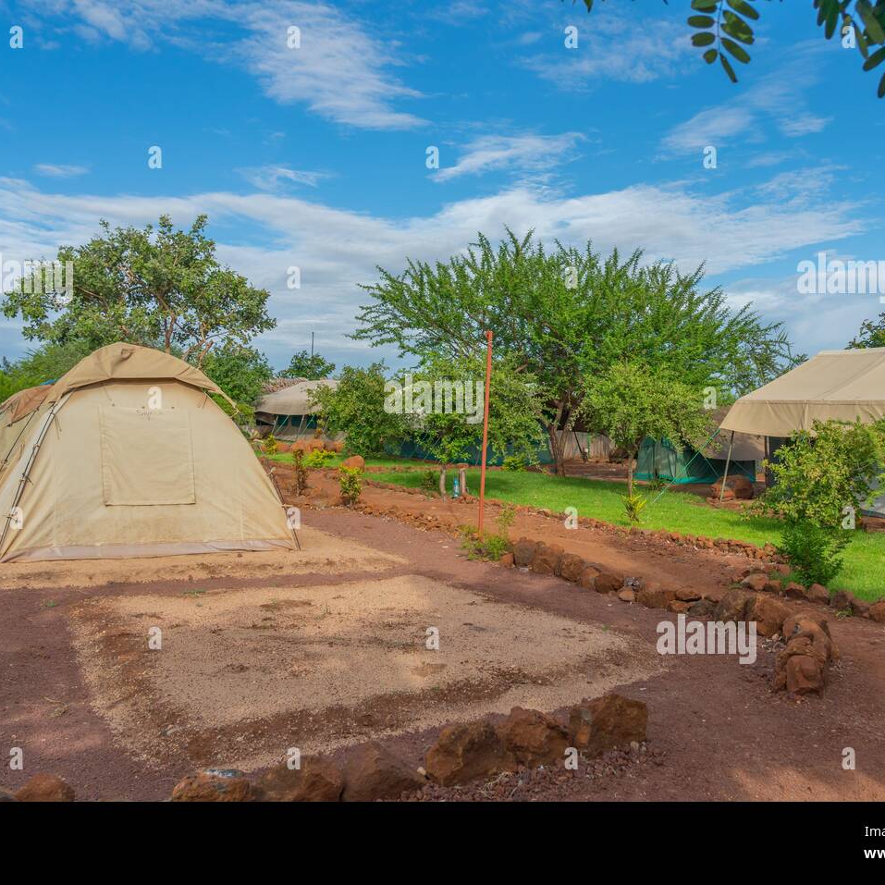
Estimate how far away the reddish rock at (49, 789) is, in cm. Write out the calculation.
Edge pixels: (15, 793), (75, 793)
Actual size: about 26.1 cm
Size in the image = 75 - 15 = 60 px
Focal length: about 790 px
Depth = focal length * actual size / size in the image = 790 * 26.1 / 60 = 343.6 cm
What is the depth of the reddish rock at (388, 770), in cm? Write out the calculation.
Edge pixels: (343, 779), (424, 779)
Actual size: about 38.7 cm
Size in the image = 424 - 343 = 81 px
Depth = focal length * actual size / size in the image = 790 * 38.7 / 81 = 377.4 cm
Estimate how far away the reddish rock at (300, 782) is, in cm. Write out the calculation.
Edge pixels: (257, 782), (343, 782)
Actual size: about 38.8 cm
Size in the image = 343 - 257 = 86 px
Depth = focal length * actual size / size in the image = 790 * 38.8 / 86 = 356.4 cm
